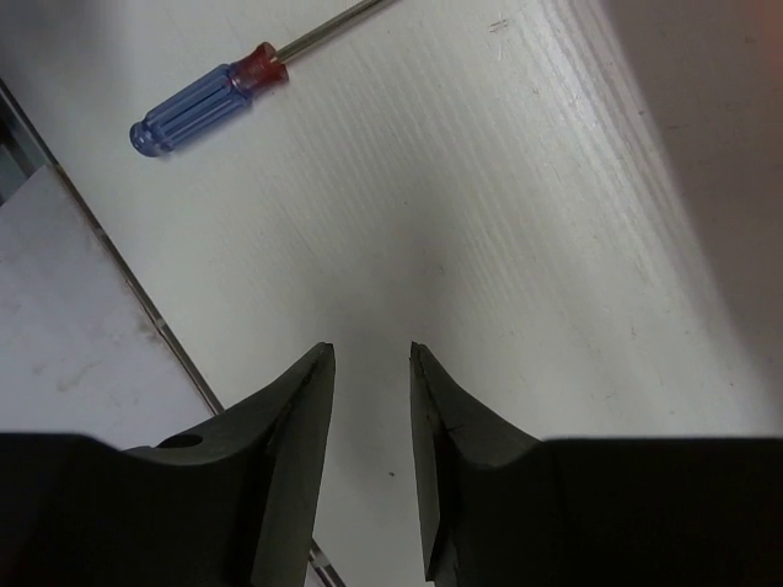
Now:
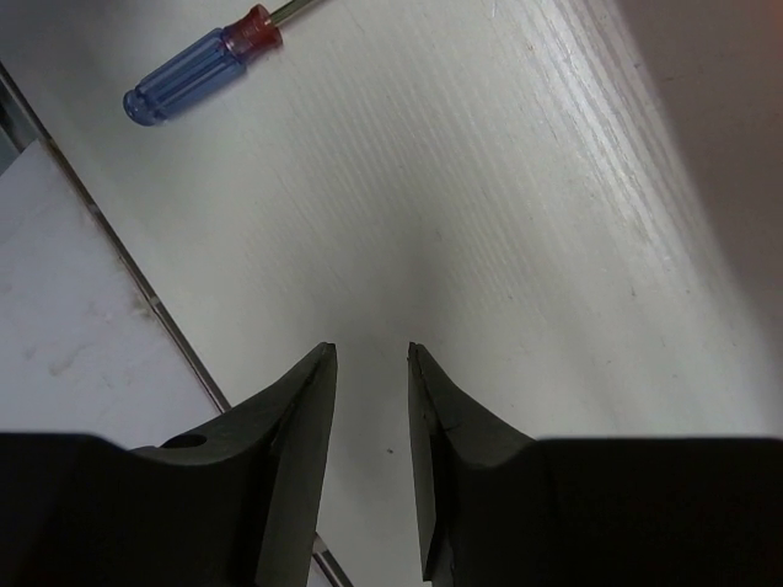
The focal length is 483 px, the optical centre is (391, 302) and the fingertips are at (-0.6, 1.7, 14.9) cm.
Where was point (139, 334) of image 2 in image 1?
[146, 355]
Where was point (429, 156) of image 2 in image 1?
[433, 194]
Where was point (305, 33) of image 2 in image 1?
[311, 71]
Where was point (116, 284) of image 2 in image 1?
[123, 307]
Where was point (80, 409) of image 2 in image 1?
[87, 424]
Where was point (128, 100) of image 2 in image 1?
[135, 132]
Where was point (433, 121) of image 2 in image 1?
[438, 159]
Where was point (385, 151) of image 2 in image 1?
[389, 187]
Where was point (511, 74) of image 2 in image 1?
[517, 116]
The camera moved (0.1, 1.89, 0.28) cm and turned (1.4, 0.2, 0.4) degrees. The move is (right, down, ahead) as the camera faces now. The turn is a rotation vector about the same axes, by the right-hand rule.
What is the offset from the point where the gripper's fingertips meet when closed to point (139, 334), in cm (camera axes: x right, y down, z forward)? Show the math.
In image 1: (146, 355)
Lens distortion: small
With the camera's turn undone = (146, 355) rotated by (-1.4, -0.2, -0.4) degrees = (144, 369)
Shift in y = 369 - 334 = 35 px
Pixels from centre = 369 - 302 = 67 px
Depth = (focal length · move down - pixels from centre · move ahead) / shift = (483 · 1.89 - 67 · 0.28) / 35 = (912.87 - 18.76) / 35 = 894.11 / 35 = 25.5 cm
Right of the camera = (x - centre x) · depth / focal length = (139 - 391) · 25.5 / 483 = -13.3 cm
Down from the camera = (y - centre y) · depth / focal length = (334 - 302) · 25.5 / 483 = 1.7 cm
From the fingertips = (right, down, depth) - fingertips = (-13.3, 1.7, 25.5) - (-0.6, 1.7, 14.9) = (-12.7, 0.0, 10.6) cm
If I closed now, would that point be between the fingertips? no
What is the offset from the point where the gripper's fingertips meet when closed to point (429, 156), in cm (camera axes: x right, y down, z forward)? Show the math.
In image 1: (433, 194)
Lens distortion: small
With the camera's turn undone = (433, 194) rotated by (-1.4, -0.2, -0.4) degrees = (430, 206)
Shift in y = 206 - 156 = 50 px
Pixels from centre = 206 - 302 = -96 px
Depth = (focal length · move down - pixels from centre · move ahead) / shift = (483 · 1.89 - (-96) · 0.28) / 50 = (912.87 - (-26.88)) / 50 = 939.75 / 50 = 18.8 cm
Right of the camera = (x - centre x) · depth / focal length = (429 - 391) · 18.8 / 483 = 1.5 cm
Down from the camera = (y - centre y) · depth / focal length = (156 - 302) · 18.8 / 483 = -5.7 cm
From the fingertips = (right, down, depth) - fingertips = (1.5, -5.7, 18.8) - (-0.6, 1.7, 14.9) = (2.1, -7.4, 3.9) cm
If I closed now, would that point be between the fingertips? no
